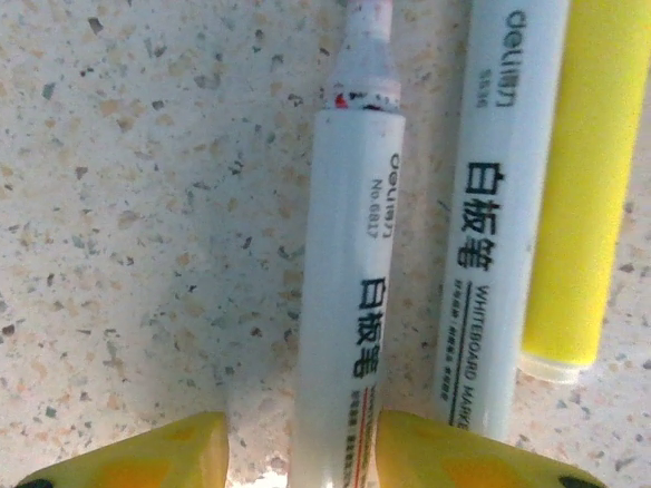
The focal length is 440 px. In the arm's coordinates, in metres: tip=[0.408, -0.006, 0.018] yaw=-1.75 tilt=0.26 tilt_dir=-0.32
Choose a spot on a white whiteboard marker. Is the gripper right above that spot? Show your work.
White whiteboard marker: pixel (359, 127)
Spot straight below the gripper: (302, 433)
Error right in the picture ≈ 0.009 m
Error up in the picture ≈ 0.061 m
Picture right, in the arm's axes = (cos(yaw), sin(yaw)) = (cos(-1.75), sin(-1.75)) = (-0.178, -0.984)
Picture up, in the arm's axes = (-sin(yaw), cos(yaw)) = (0.984, -0.178)
Move = error right × picture right + error up × picture up = 0.009 × (-0.178, -0.984) + 0.061 × (0.984, -0.178) = (0.058, -0.020) m
New position = tip + move = (0.408, -0.006) + (0.058, -0.020) = (0.466, -0.026) m
Distance to move = √(0.058² + (-0.020)²) = 0.061 m
Lined up (within 0.02 m)? 0.061 ≥ 0.02, so no
